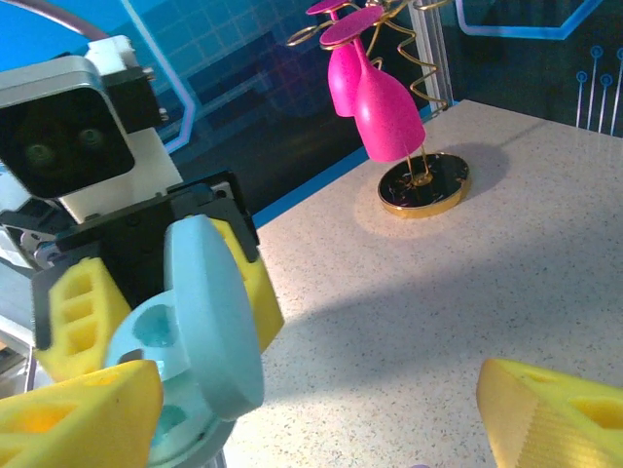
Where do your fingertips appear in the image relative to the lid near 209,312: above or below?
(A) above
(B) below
B

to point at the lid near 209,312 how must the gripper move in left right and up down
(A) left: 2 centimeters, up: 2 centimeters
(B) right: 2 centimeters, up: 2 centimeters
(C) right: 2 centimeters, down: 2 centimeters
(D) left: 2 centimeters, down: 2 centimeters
A

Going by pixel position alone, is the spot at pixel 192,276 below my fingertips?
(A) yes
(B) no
B

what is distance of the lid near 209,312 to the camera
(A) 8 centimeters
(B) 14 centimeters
A

